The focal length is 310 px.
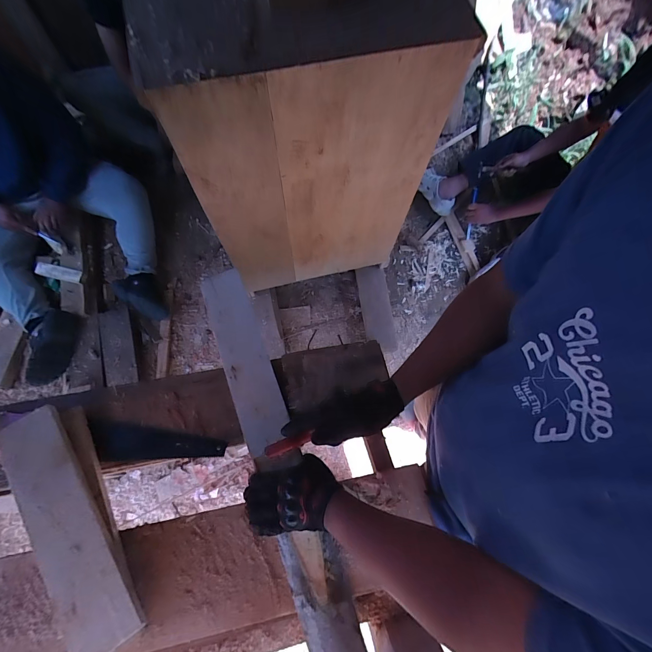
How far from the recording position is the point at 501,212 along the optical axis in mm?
1330

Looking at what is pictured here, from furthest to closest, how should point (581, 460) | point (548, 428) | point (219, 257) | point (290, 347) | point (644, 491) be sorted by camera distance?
point (219, 257) > point (290, 347) > point (548, 428) > point (581, 460) > point (644, 491)

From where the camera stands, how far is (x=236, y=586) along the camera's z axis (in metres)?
0.51

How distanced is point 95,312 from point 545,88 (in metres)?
2.51

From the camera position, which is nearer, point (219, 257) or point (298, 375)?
point (298, 375)

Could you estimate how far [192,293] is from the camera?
1.43 metres

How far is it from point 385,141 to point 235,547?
860 mm

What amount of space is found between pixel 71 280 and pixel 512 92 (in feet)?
7.76

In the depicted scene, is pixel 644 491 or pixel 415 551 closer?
pixel 644 491

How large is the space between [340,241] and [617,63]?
5.964 ft

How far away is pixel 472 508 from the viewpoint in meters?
0.36

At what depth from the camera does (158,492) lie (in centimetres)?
114.3

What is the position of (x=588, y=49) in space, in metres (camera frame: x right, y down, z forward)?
(1.407, -1.484, 1.682)

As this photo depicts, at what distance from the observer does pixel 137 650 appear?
1.547ft

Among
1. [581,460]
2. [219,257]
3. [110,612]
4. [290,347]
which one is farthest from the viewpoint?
[219,257]

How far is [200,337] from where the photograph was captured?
54.29 inches

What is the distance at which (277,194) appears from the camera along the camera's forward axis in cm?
80.7

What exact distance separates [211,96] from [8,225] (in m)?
1.34

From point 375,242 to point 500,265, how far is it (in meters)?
0.69

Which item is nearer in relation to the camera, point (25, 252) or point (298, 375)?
point (298, 375)

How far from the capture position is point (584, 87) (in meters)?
1.67

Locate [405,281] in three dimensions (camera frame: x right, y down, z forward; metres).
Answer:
(0.367, -0.203, 1.444)

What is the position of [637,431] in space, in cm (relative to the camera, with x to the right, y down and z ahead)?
(18.4, 6.2, 18.5)
